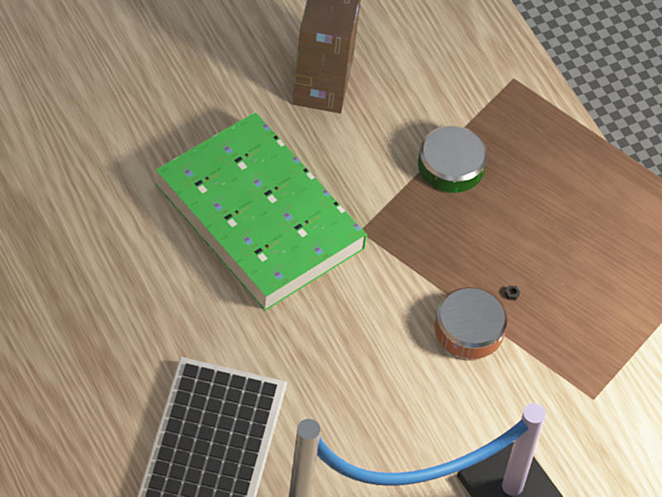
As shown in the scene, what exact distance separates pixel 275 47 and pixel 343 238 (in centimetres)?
32.8

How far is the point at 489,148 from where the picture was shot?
2.96 meters

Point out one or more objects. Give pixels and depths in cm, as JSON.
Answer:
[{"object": "can", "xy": [471, 323], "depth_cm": 277.5}, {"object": "box", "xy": [325, 53], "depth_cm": 287.6}]

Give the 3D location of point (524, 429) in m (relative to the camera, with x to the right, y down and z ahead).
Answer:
(0.211, 0.198, 2.543)

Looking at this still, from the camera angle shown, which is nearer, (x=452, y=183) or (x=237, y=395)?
(x=237, y=395)

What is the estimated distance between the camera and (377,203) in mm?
2902

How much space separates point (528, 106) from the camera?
3.00 metres

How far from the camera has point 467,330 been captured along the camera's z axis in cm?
276.9

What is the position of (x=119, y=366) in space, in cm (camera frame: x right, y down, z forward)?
(-25.0, 13.9, 274.8)

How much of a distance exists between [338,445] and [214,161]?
0.41m

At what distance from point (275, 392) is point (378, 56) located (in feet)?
1.74

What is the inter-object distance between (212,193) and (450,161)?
302mm

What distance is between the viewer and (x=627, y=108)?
4.15m

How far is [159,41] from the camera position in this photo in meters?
3.02

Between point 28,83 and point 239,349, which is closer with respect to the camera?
point 239,349

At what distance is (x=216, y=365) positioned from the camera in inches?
107.97

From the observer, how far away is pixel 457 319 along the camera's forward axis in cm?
277.6
